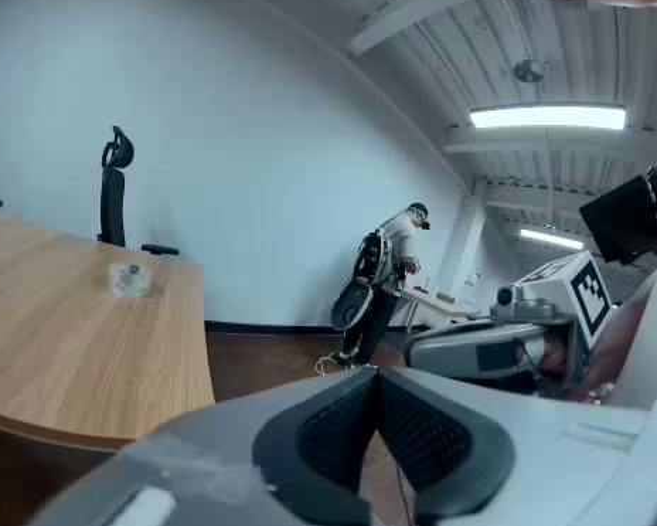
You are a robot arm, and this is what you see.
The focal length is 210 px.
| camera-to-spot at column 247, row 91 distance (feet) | 4.3 |
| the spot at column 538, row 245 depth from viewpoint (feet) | 10.7 |
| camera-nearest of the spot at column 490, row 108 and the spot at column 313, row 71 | spot at column 490, row 108 |
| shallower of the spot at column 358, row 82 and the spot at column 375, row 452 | spot at column 375, row 452 |
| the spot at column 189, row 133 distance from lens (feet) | 4.1 |
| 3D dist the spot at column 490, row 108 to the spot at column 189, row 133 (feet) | 7.1 |
